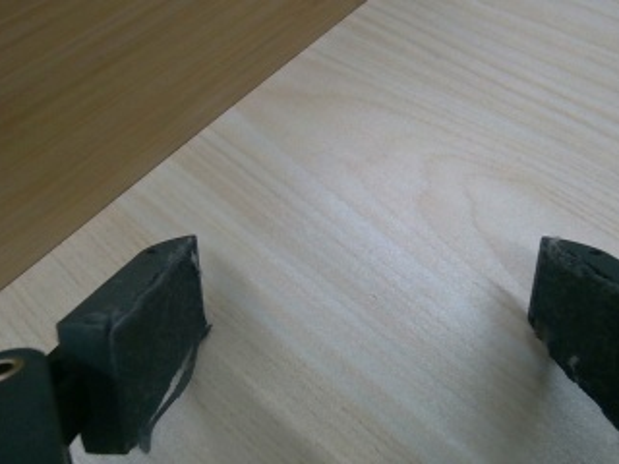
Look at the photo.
- So how far away from us is the spot at pixel (351,408) in this picture (metres)?
= 0.092
- What's the camera depth reading for the box wall @ (66,116) (metres)?
= 0.097
- Tell me the distance from the viewpoint to the spot at pixel (169,29). (Unit: metres)
= 0.105
- Quick one: depth of the spot at pixel (399,387) (metres)?
= 0.093
- What is the distance between the camera and the spot at pixel (519,82) (metres)?
= 0.139
- How far are the spot at pixel (169,29) and the box wall @ (66,116) from each other (metres)?
= 0.032
